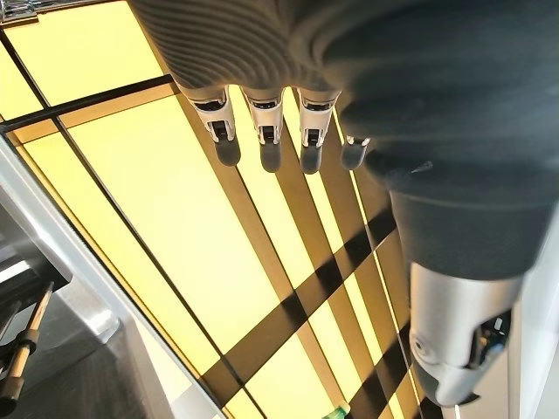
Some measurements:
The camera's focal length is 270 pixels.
Report the depth value at pixel (472, 340). Give it in inches. Round it. 4
Depth estimate for pixel (455, 301), please. Give it in inches. Round it. 3
How much distance separates the camera from pixel (202, 78)? Give it in inches. Round it. 3
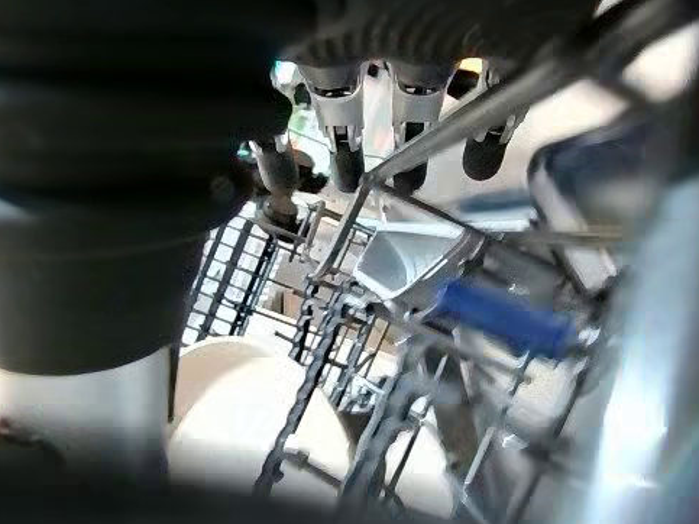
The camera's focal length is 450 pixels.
Report the depth value at pixel (654, 122). Give it in inches. Round it. 5
Depth estimate for pixel (83, 471), please. Give it in inches. Round it. 3
How much distance separates the camera from pixel (35, 125)? Give it in inches. Round it. 2
